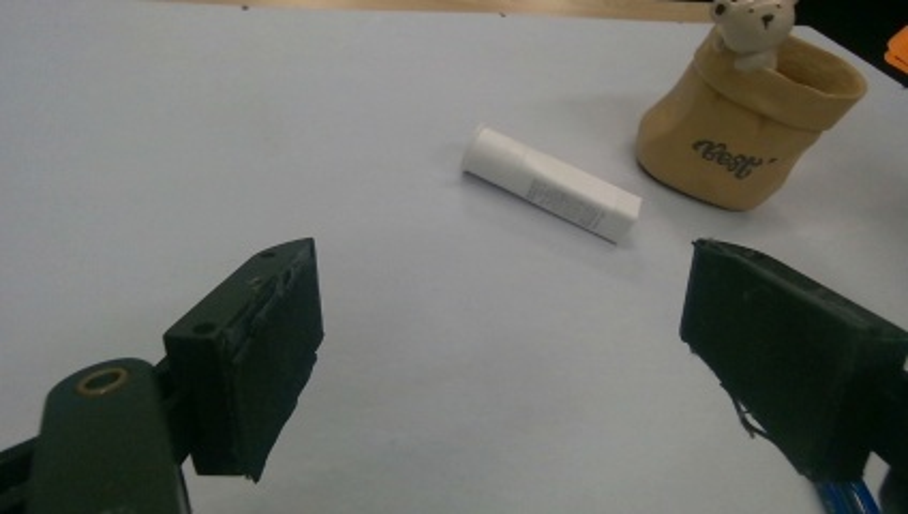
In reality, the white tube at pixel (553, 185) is 2.6 centimeters wide.
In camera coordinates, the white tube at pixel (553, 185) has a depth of 22.6 centimeters.
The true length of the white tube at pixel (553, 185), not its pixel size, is 8.8 centimeters.
